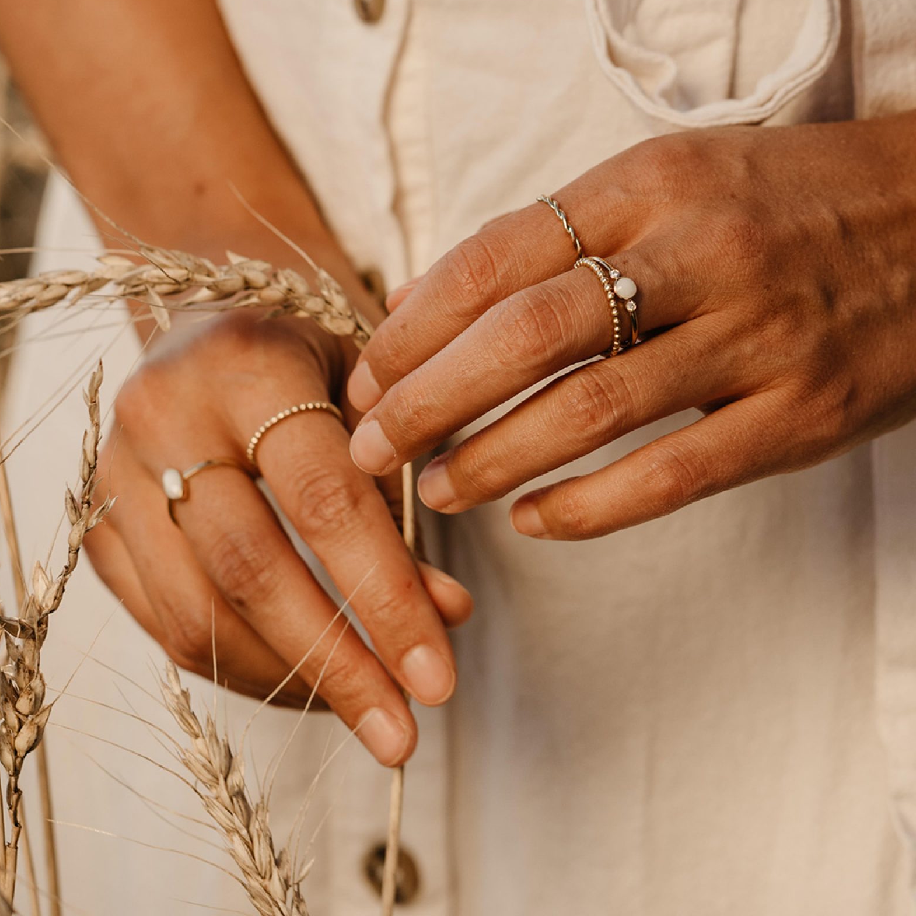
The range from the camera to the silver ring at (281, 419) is 11.3 in.
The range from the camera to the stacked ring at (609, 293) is 9.6 in.
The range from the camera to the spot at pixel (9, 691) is 8.4 in.
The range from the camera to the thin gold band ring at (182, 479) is 11.4 in.
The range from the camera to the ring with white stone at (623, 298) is 9.6 in.
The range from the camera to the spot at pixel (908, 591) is 12.4 in.
